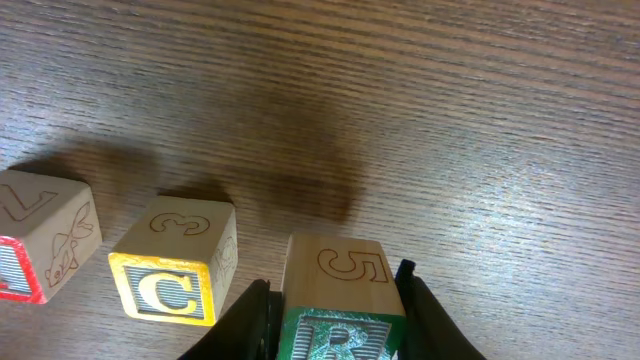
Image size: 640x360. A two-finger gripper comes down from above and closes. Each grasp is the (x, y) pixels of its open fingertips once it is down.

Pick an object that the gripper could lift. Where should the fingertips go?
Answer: [[202, 170], [218, 299]]

